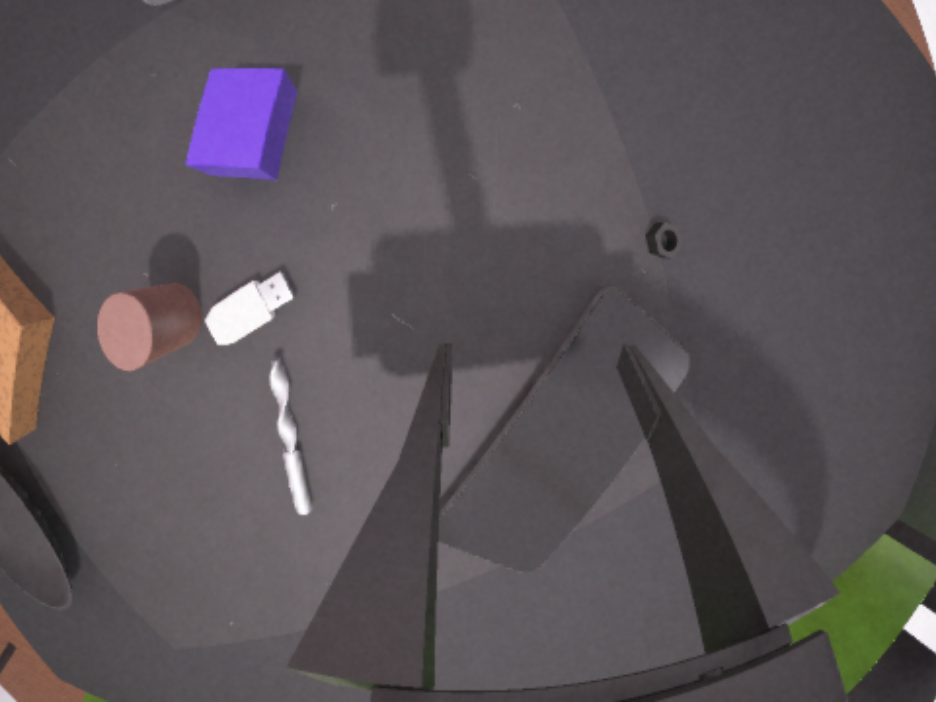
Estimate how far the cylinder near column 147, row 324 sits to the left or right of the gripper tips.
left by 13.9 cm
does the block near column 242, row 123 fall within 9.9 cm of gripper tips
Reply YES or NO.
NO
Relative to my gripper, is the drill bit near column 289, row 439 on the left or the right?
left
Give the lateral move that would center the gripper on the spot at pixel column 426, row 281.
left by 4.5 cm
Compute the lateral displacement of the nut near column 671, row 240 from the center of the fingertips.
right by 7.5 cm
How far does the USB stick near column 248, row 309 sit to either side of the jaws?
left by 11.7 cm
